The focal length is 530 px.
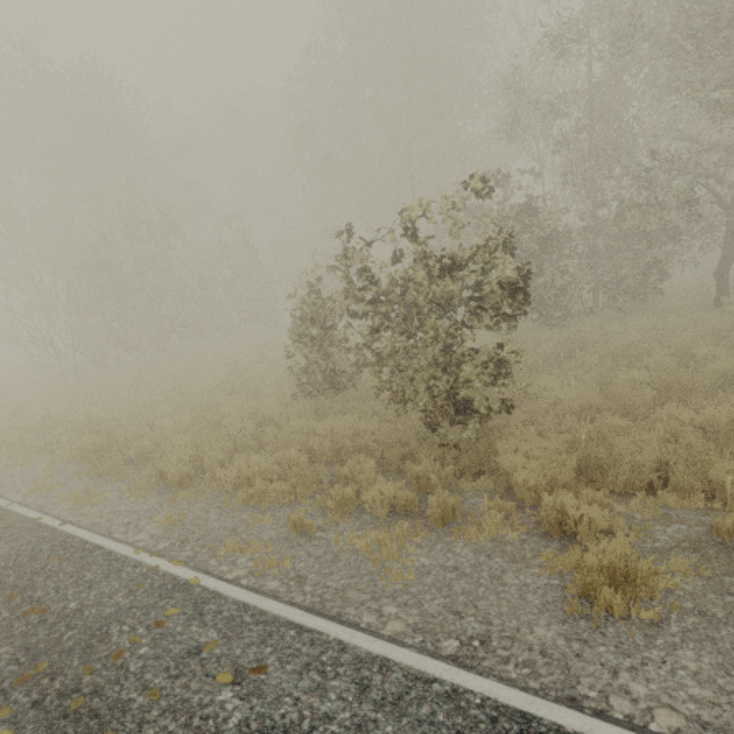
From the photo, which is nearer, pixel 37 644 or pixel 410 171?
pixel 37 644

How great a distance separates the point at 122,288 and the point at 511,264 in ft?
62.0

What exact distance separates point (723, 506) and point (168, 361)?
72.2ft

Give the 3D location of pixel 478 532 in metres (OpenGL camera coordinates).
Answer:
(1.19, -1.84, -5.79)

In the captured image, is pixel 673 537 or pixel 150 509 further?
pixel 150 509

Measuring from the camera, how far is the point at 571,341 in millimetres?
13773

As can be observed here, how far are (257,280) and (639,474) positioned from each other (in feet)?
75.1

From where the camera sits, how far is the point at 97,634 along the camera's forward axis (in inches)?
172

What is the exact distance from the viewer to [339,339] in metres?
11.2

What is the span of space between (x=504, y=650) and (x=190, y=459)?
6.49 m

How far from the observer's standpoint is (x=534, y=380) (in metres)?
10.6

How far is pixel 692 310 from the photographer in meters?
16.6

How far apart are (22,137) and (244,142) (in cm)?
1822

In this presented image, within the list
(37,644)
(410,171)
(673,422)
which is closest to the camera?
(37,644)

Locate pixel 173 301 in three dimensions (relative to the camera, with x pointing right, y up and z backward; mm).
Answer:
(-9041, 2933, -23949)

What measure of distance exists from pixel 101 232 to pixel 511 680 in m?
24.2

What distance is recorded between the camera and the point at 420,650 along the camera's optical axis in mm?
4032

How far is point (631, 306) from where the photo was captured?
691 inches

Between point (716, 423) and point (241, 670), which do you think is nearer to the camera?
point (241, 670)

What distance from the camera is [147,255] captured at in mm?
22078

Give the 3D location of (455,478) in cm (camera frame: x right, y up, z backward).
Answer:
(120, -159, -747)

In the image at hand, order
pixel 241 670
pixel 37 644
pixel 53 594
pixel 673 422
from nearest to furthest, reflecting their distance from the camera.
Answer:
pixel 241 670 < pixel 37 644 < pixel 53 594 < pixel 673 422
